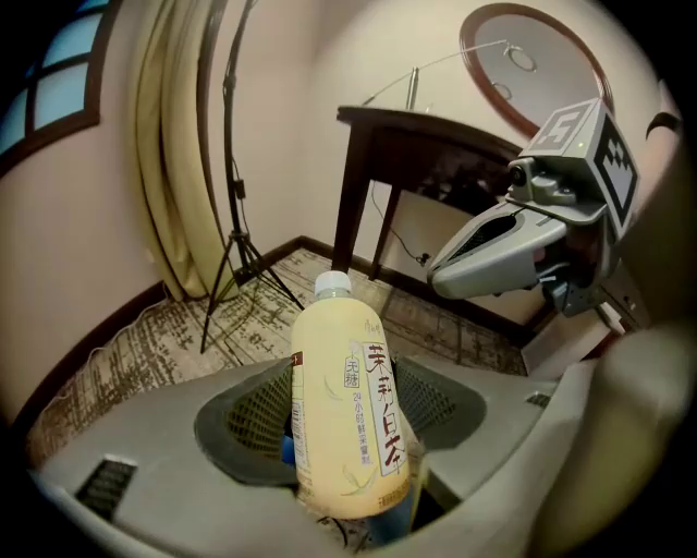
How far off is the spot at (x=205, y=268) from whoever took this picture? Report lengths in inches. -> 22.6 inches.
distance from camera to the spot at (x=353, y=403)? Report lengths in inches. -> 3.0 inches.
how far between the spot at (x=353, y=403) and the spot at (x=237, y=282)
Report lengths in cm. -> 90.2 centimeters.
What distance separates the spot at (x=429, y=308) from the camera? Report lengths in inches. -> 33.7 inches.
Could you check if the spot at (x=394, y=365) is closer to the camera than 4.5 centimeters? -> No.
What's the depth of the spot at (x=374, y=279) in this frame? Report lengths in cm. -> 98.5 centimeters.
